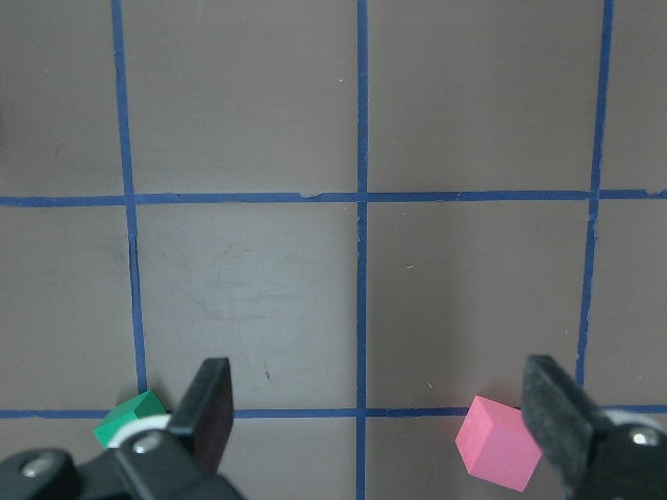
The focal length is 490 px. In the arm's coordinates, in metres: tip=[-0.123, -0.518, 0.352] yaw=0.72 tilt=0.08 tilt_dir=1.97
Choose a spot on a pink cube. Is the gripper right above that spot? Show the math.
Pink cube: at (499, 443)
Going straight down, the gripper lands at: (353, 240)
Error right in the image ≈ 0.138 m
Error up in the image ≈ -0.193 m
Image right, in the arm's axes = (cos(yaw), sin(yaw)) = (cos(0.72), sin(0.72)) = (0.752, 0.659)
Image up, in the arm's axes = (-sin(yaw), cos(yaw)) = (-0.659, 0.752)
Move = error right * image right + error up * image up = 0.138 * (0.752, 0.659) + (-0.193) * (-0.659, 0.752) = (0.231, -0.054) m
Target = tip + move = (-0.123, -0.518) + (0.231, -0.054) = (0.108, -0.572) m
Length of the move = sqrt(0.231^2 + (-0.054)^2) = 0.237 m
Lined up (within 0.02 m)? 0.237 >= 0.02, so no
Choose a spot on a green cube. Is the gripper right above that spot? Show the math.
Green cube: at (130, 418)
Going straight down, the gripper lands at: (353, 240)
Error right in the image ≈ -0.223 m
Error up in the image ≈ -0.170 m
Image right, in the arm's axes = (cos(yaw), sin(yaw)) = (cos(0.72), sin(0.72)) = (0.752, 0.659)
Image up, in the arm's axes = (-sin(yaw), cos(yaw)) = (-0.659, 0.752)
Move = error right * image right + error up * image up = -0.223 * (0.752, 0.659) + (-0.170) * (-0.659, 0.752) = (-0.056, -0.275) m
Target = tip + move = (-0.123, -0.518) + (-0.056, -0.275) = (-0.179, -0.793) m
Length of the move = sqrt((-0.056)^2 + (-0.275)^2) = 0.281 m
Lined up (within 0.02 m)? 0.281 >= 0.02, so no
